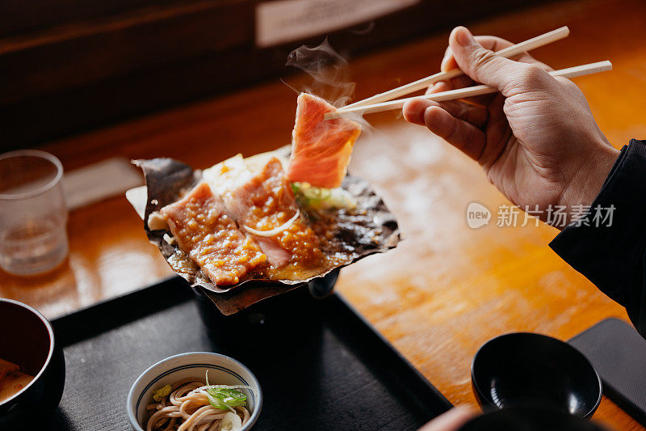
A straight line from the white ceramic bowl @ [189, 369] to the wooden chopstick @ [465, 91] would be 28.5 centimeters long.
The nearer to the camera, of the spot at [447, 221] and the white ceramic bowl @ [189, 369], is the white ceramic bowl @ [189, 369].
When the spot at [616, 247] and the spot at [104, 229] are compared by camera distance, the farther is the spot at [104, 229].
